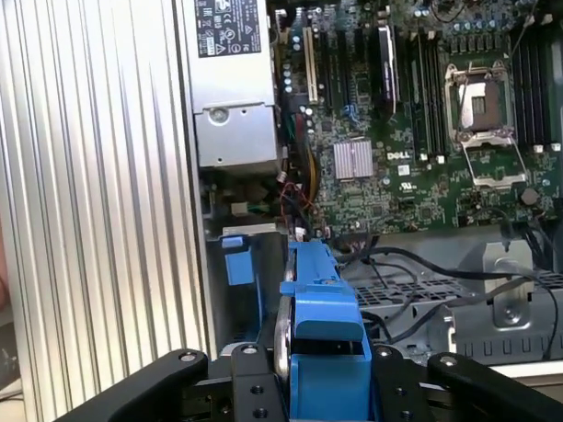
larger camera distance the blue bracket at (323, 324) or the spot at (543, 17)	the spot at (543, 17)
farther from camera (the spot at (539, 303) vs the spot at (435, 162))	the spot at (435, 162)
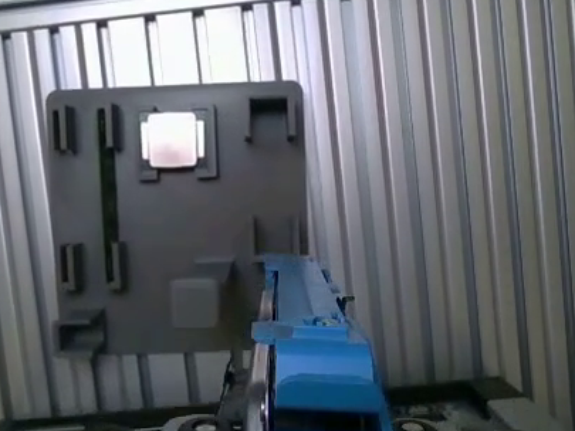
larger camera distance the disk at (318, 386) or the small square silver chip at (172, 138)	the small square silver chip
